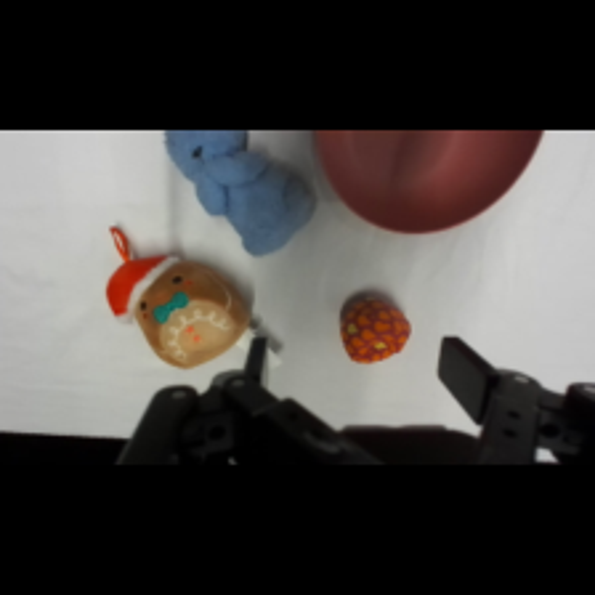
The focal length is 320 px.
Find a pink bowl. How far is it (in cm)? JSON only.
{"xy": [397, 181], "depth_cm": 31.3}
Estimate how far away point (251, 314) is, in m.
0.370
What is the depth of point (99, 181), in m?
0.319
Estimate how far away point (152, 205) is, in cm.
32.7
